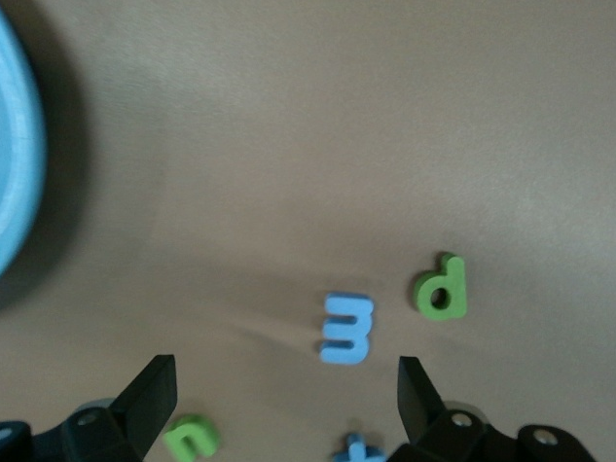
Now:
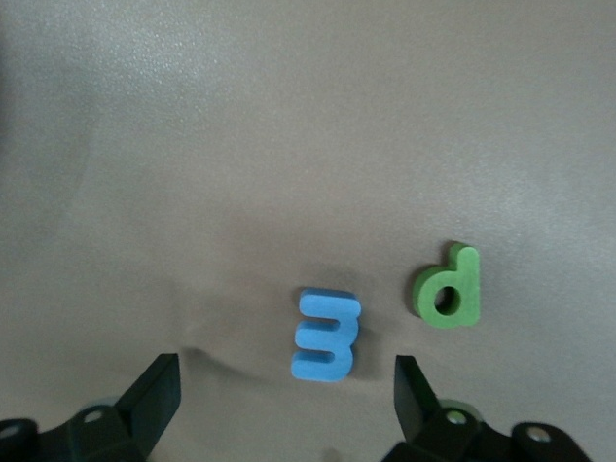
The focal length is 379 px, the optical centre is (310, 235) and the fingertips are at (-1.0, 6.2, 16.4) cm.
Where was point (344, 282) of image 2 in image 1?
[360, 286]
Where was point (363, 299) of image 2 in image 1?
[375, 298]
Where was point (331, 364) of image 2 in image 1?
[352, 350]
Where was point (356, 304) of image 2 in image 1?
[369, 304]
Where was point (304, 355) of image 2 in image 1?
[330, 344]
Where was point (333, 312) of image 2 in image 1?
[351, 310]
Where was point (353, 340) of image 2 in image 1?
[368, 331]
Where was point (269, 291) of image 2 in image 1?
[301, 294]
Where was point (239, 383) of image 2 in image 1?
[281, 364]
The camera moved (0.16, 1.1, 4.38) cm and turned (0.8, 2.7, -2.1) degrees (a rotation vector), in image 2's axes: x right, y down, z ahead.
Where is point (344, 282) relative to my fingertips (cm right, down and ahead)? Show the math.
In image 1: (360, 286)
Lens distortion: small
Without the rotation = (360, 286) rotated by (-0.8, -2.7, 2.1) degrees = (340, 293)
Parallax in y = 293 - 282 = 11 px
Pixels from centre = 293 - 235 = 58 px
Depth = (focal length * move down - pixels from centre * move ahead) / parallax = (379 * 1.1 - 58 * 4.38) / 11 = (416.9 - 254.04) / 11 = 162.86 / 11 = 14.8 cm
Right of the camera = (x - centre x) * depth / focal length = (344 - 310) * 14.8 / 379 = 1.3 cm
Down from the camera = (y - centre y) * depth / focal length = (282 - 235) * 14.8 / 379 = 1.8 cm
From the fingertips = (right, down, depth) - fingertips = (1.3, 1.8, 14.8) - (-1.0, 6.2, 16.4) = (2.3, -4.4, -1.6) cm
Between the fingers? no
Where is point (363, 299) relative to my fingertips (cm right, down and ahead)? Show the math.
In image 1: (375, 298)
Lens distortion: small
Without the rotation = (375, 298) rotated by (-0.8, -2.7, 2.1) degrees = (354, 305)
Parallax in x = 354 - 363 = -9 px, too small to triangulate
Depth: about 15.4 cm
Right of the camera = (x - centre x) * depth / focal length = (363 - 310) * 15.4 / 379 = 2.2 cm
Down from the camera = (y - centre y) * depth / focal length = (299 - 235) * 15.4 / 379 = 2.6 cm
From the fingertips = (right, down, depth) - fingertips = (2.2, 2.6, 15.4) - (-1.0, 6.2, 16.4) = (3.2, -3.6, -1.0) cm
Between the fingers? no
